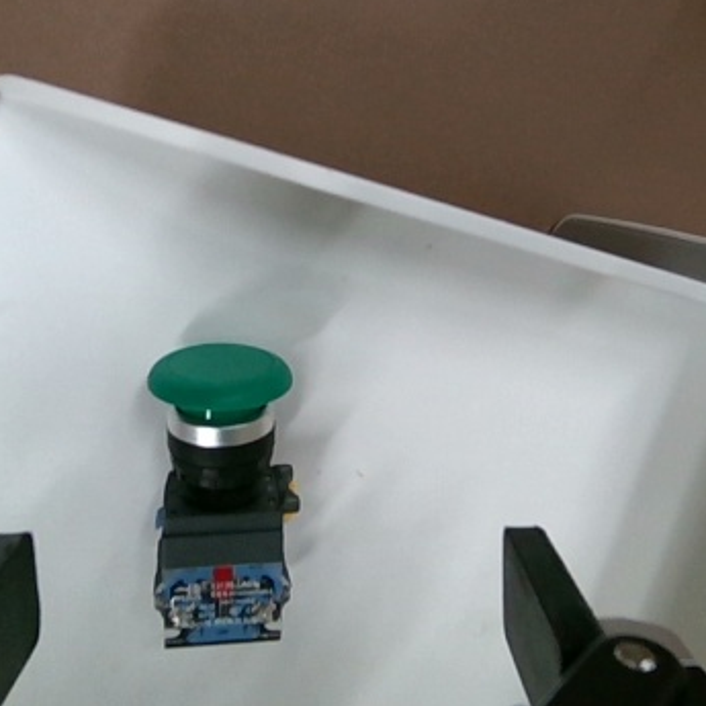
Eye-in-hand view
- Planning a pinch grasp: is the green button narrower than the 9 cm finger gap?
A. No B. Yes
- B. Yes
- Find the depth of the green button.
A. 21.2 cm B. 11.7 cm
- A. 21.2 cm
